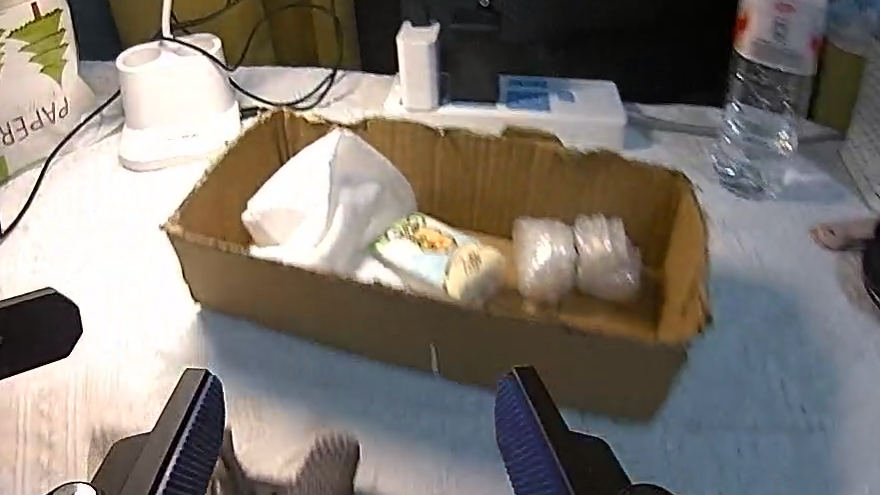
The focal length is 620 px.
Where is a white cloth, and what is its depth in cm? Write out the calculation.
Position in the image: (334, 200)
Opposite edges: (280, 167), (366, 253)
Size in pixels = sqrt((366 - 280)^2 + (253 - 167)^2) = 122 px
Physical size: about 6.7 cm
Distance = focal length * physical size / size in pixels = 620 * 6.7 / 122 = 34.0 cm
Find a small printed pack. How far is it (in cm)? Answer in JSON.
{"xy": [429, 245], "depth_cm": 33.1}
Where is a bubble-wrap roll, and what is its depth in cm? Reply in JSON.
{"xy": [590, 255], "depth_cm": 30.1}
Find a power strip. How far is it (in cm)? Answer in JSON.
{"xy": [528, 95], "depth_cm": 46.9}
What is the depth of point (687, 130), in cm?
45.6
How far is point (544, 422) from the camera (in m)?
0.098
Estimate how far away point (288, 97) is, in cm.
54.0
